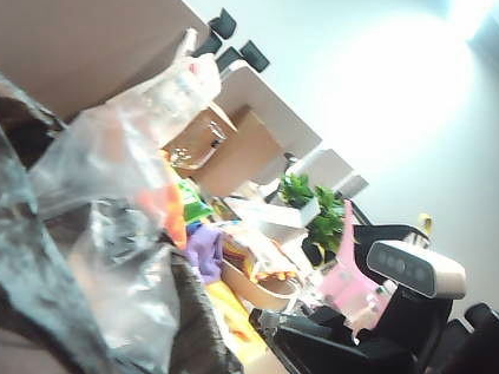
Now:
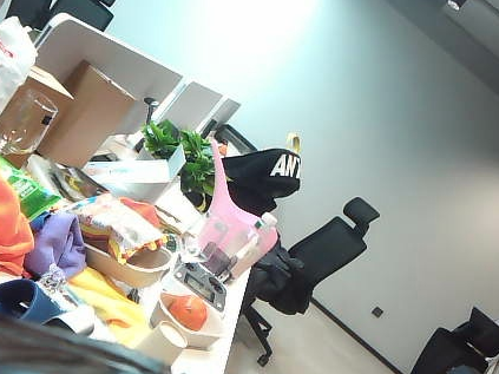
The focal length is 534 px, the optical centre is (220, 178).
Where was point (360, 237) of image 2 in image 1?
hidden
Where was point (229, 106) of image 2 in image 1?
[357, 182]
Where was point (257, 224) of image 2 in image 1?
[378, 290]
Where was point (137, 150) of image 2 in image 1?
[267, 200]
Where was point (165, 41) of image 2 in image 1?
[305, 112]
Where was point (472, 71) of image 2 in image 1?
out of view
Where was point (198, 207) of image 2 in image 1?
[315, 265]
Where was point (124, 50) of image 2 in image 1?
[280, 103]
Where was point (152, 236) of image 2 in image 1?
[283, 267]
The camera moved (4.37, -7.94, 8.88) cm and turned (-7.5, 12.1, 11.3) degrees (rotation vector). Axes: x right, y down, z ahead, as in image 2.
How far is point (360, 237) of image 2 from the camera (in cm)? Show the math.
Match in image 1: hidden, so can't triangulate
Estimated depth ≈ 338.8 cm
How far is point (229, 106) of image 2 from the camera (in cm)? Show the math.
Match in image 1: (357, 182)
Lens distortion: small
Corrected for the turn = (357, 182) rotated by (7.5, -12.1, -11.3) degrees = (234, 97)
Shift in y = 97 − 106 = -9 px, too small to triangulate
Estimated depth ≈ 448.7 cm
